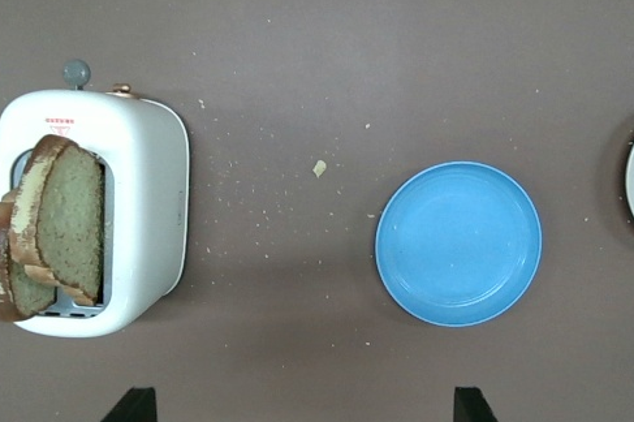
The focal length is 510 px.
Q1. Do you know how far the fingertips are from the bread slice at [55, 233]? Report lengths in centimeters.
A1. about 29.6 centimeters

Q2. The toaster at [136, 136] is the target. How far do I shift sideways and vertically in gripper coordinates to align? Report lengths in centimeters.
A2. left by 17.0 centimeters, up by 10.0 centimeters

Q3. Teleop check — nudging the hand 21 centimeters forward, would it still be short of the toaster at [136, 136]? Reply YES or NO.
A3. YES

